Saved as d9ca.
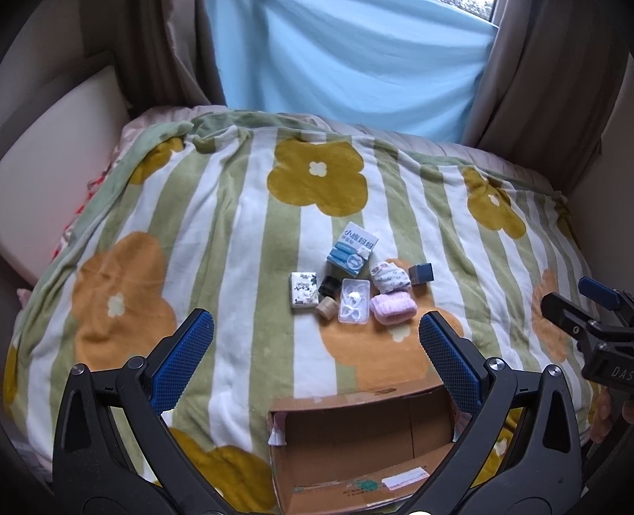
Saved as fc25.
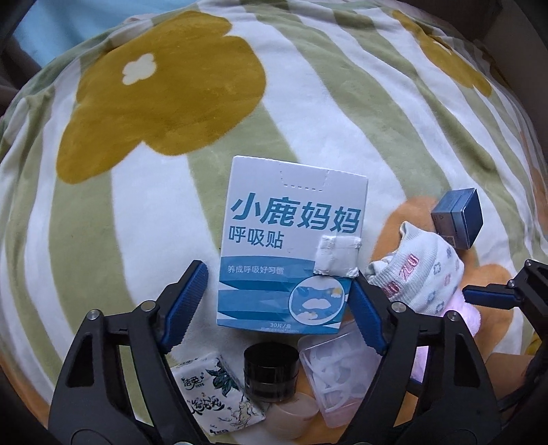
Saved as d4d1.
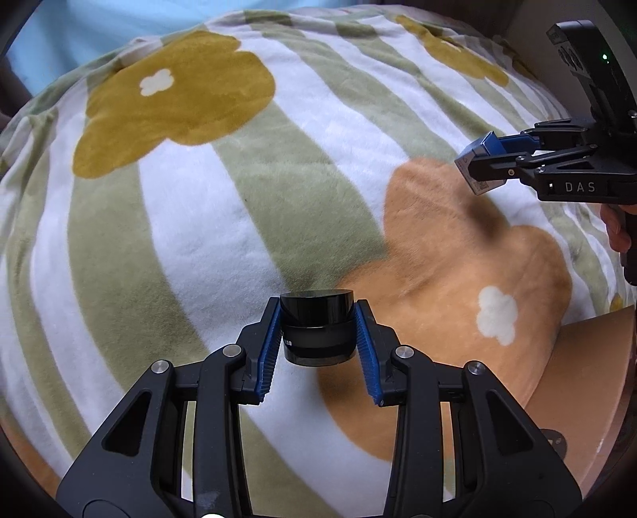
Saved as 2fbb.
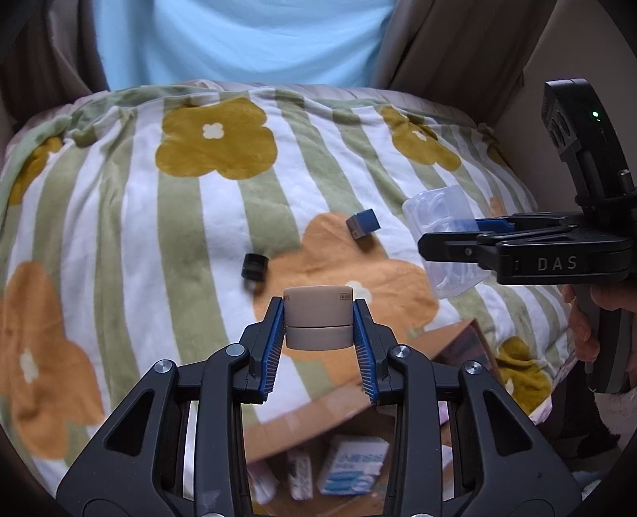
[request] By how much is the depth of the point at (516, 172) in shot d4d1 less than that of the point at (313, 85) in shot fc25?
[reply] 0.036 metres
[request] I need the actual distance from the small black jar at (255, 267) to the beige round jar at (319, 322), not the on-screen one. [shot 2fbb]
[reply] 0.242 metres
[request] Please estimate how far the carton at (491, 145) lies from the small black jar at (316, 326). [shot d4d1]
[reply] 0.187 metres
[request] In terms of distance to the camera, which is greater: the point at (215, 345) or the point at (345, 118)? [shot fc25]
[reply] The point at (345, 118)
